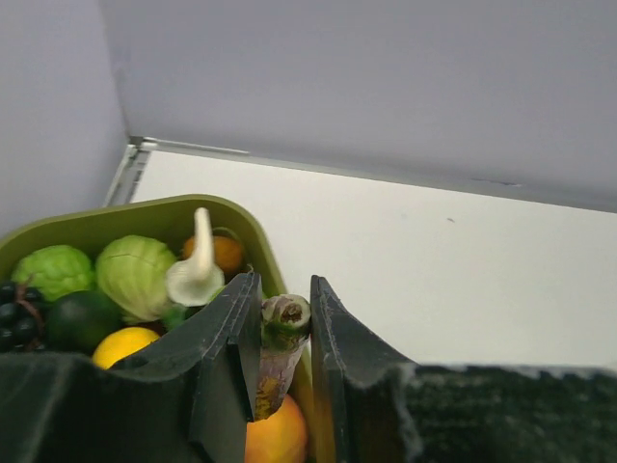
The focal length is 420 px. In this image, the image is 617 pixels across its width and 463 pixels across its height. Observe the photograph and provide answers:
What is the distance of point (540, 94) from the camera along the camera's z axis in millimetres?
651

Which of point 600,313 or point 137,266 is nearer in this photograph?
point 137,266

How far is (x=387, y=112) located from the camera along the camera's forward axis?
69.1cm

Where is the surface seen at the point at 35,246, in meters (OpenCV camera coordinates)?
(-0.274, 0.015, 0.410)

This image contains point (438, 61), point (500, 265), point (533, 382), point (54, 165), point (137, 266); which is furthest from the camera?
point (500, 265)

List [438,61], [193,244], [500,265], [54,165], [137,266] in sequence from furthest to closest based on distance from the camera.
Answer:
1. [500,265]
2. [438,61]
3. [54,165]
4. [193,244]
5. [137,266]

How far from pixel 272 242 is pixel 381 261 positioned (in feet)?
0.561

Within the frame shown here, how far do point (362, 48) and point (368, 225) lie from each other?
0.880 feet

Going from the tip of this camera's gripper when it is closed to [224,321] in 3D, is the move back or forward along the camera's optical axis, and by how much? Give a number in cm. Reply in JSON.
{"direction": "back", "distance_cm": 5.3}

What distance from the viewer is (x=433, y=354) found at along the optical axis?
1.877 feet

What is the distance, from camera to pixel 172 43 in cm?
61.2

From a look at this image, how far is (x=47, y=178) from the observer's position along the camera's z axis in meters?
0.491

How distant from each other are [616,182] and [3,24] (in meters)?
0.961

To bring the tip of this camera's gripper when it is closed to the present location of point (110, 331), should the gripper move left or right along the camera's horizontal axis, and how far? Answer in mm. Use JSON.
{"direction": "left", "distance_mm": 176}

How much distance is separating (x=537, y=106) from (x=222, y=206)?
0.533 m

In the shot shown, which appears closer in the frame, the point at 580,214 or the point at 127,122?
the point at 127,122

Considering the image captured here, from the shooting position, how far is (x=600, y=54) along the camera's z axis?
0.597m

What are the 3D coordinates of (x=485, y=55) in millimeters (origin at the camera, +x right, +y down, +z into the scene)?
(254, -253, 606)

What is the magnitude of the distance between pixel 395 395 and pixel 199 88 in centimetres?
70.5

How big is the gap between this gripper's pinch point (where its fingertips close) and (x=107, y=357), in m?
0.270

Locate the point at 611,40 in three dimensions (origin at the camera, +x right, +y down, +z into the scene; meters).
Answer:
(0.417, -0.263, 0.582)

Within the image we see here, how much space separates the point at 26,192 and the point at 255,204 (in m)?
0.322

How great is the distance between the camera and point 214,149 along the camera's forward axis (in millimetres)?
745

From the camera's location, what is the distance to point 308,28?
588mm

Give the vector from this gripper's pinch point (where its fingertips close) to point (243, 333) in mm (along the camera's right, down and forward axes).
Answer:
(-6, 5, -56)

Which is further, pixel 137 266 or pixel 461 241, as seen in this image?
pixel 461 241

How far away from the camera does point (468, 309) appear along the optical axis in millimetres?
624
